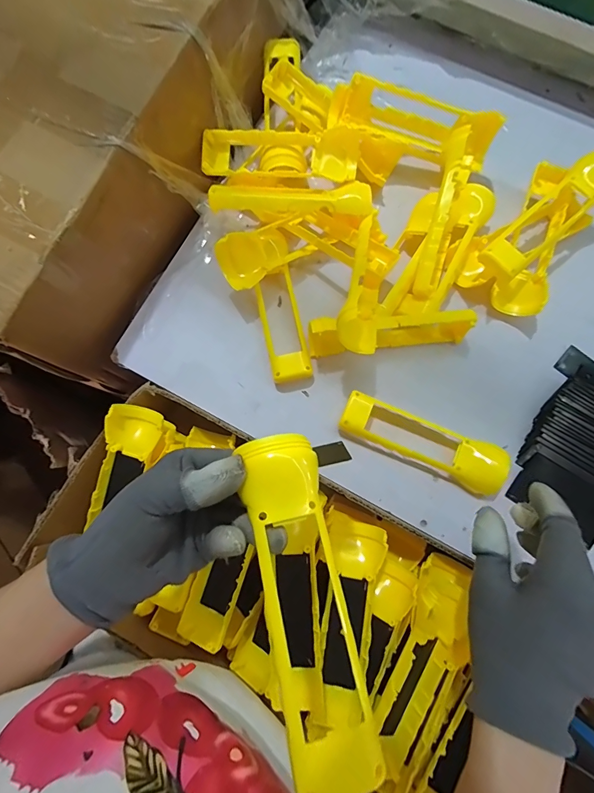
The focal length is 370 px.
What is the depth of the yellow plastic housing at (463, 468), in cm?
37.0
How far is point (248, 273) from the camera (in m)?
0.35
